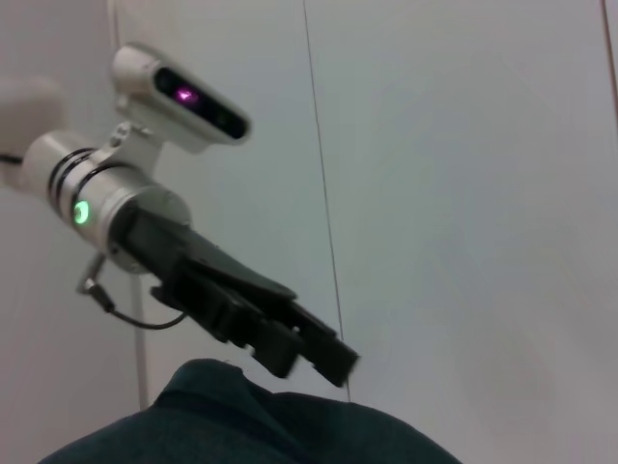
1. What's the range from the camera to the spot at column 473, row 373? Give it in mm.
About 565 millimeters from the camera.
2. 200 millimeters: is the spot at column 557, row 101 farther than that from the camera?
yes
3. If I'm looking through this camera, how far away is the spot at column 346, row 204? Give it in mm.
Roughly 699 millimeters from the viewpoint.
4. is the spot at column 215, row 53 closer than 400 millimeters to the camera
no
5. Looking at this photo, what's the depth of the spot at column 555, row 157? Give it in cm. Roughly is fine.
It's roughly 49 centimeters from the lens.
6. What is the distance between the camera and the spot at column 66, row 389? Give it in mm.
Around 1259 millimeters.
